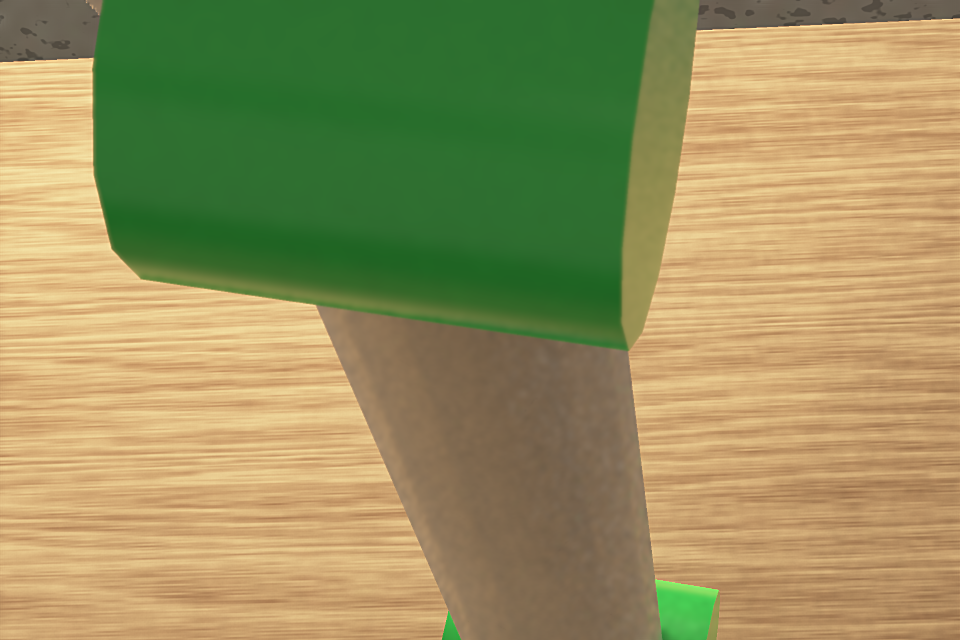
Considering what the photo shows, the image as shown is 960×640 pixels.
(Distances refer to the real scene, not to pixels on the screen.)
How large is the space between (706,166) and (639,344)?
3.24 inches

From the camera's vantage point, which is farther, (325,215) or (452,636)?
(452,636)

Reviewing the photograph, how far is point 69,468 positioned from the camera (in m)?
0.831

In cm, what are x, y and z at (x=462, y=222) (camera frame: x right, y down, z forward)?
(-0.2, -1.2, 26.5)

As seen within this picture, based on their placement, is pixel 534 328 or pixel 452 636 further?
pixel 452 636

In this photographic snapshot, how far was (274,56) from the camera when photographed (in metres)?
0.264

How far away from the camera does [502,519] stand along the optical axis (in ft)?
1.267

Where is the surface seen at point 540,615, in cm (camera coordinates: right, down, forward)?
(1.2, 5.8, 44.2)

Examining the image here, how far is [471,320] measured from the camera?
0.934 feet

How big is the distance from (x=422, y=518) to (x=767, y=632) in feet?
1.297

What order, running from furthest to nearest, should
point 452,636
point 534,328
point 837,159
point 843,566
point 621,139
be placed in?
point 837,159 → point 843,566 → point 452,636 → point 534,328 → point 621,139

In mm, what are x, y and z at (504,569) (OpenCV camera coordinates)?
(5, 46, 413)

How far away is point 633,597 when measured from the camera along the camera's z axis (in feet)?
1.539

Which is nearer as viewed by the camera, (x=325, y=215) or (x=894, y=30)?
(x=325, y=215)

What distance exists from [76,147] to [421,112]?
25.99 inches

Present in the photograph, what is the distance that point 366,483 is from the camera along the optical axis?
0.818 meters

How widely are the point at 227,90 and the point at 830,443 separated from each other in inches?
22.50

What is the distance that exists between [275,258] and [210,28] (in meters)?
0.030

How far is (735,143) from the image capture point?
0.875 meters

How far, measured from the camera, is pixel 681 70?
29.9cm

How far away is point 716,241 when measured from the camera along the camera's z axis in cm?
85.4

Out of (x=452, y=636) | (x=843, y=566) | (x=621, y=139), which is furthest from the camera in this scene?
(x=843, y=566)
